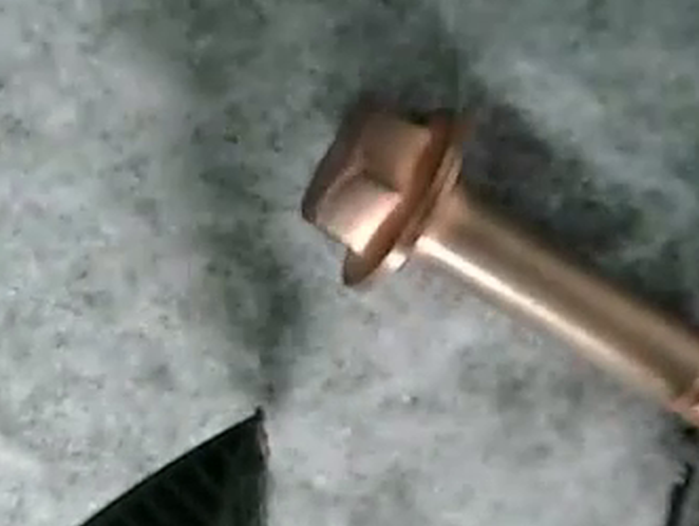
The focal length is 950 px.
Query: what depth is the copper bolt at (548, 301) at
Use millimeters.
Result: 115 millimeters.
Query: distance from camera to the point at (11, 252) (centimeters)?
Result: 13.2 centimeters.
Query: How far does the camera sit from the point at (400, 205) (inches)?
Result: 4.3 inches.
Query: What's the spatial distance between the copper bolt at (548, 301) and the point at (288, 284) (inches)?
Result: 1.4 inches.
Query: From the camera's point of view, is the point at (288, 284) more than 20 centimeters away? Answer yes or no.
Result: No.
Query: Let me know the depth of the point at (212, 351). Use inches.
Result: 5.3 inches.
